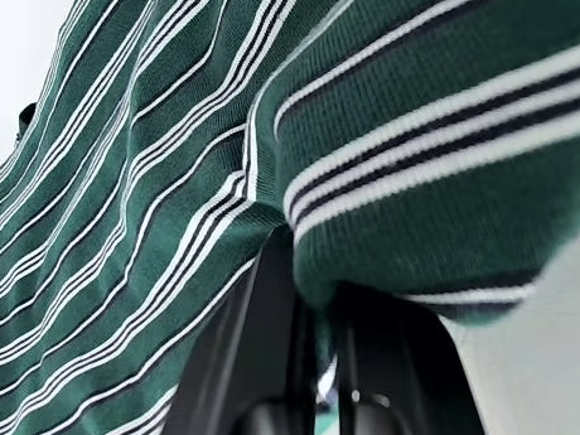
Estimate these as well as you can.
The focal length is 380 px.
<question>How long would a straight line from the T-shirt at (185, 111) to the spot at (191, 185) be? Use a full sentence.</question>
<answer>Between the T-shirt at (185, 111) and the spot at (191, 185), the distance is 2.8 centimetres.</answer>
<question>For this image, is the T-shirt at (185, 111) less than 7 centimetres away from the camera? True or false?</question>
<answer>False.</answer>
<question>How much distance separates the camera from the spot at (191, 185)? Use a full sentence.</question>
<answer>The camera sees the spot at (191, 185) at a depth of 12.2 centimetres.</answer>
<question>Distance of the spot at (459, 58) from the lens? Use a full sentence.</question>
<answer>Along the camera's viewing axis, the spot at (459, 58) is 5.7 centimetres out.</answer>
<question>What distance is the spot at (34, 333) from the camera at? Use a full sentence.</question>
<answer>Seen from the camera, the spot at (34, 333) lies at a depth of 20.7 centimetres.</answer>
